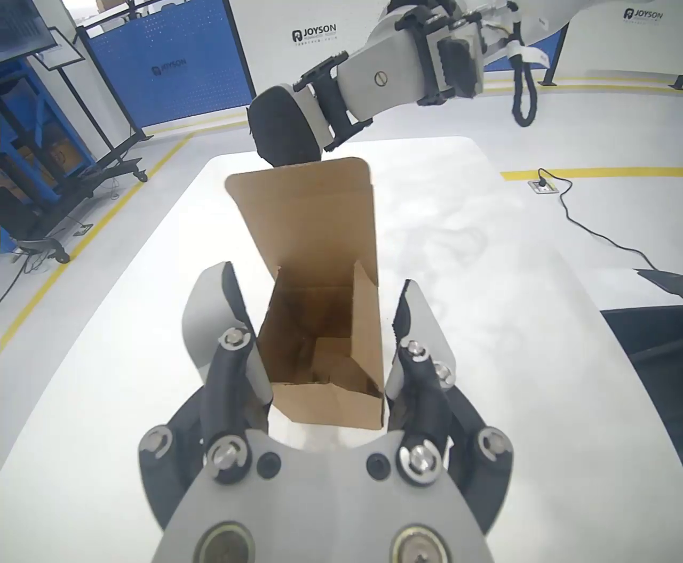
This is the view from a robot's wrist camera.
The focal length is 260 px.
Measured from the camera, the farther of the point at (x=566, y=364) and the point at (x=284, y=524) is the point at (x=566, y=364).
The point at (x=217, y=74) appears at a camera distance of 248.0 centimeters.
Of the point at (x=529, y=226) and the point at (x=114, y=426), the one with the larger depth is the point at (x=529, y=226).
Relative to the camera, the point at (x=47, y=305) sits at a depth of 129.8 centimeters.
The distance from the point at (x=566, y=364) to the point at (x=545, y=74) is 369.3 centimeters.
